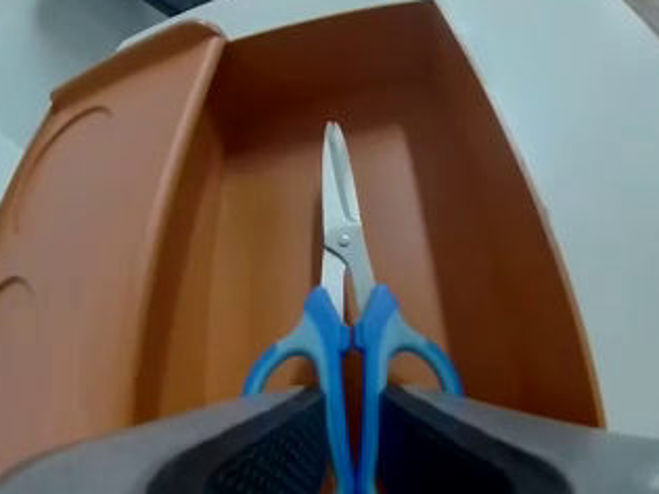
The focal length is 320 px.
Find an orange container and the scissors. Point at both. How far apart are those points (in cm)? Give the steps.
Orange container: at (151, 252), depth ≈ 9.4 cm
Scissors: at (383, 333), depth ≈ 11.0 cm
Difference in the image plane ≈ 8.3 cm
Depth difference = 11.0 − 9.4 = 1.6 cm
Distance = √(difference in the image plane² + depth difference²) = √(8.3² + 1.6²) = 8.5 cm
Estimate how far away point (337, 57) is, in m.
0.16
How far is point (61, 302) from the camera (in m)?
0.09
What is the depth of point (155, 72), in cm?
13.9
